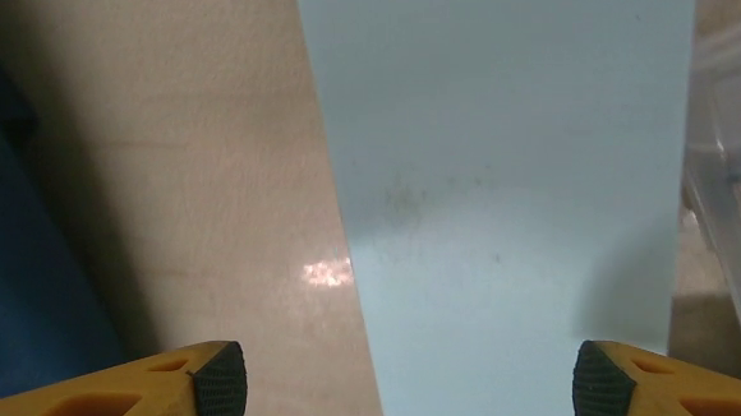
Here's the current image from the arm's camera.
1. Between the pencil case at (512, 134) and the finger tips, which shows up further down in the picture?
the finger tips
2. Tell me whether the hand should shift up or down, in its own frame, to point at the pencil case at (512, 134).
up
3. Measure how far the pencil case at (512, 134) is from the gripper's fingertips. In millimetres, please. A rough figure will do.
48 millimetres
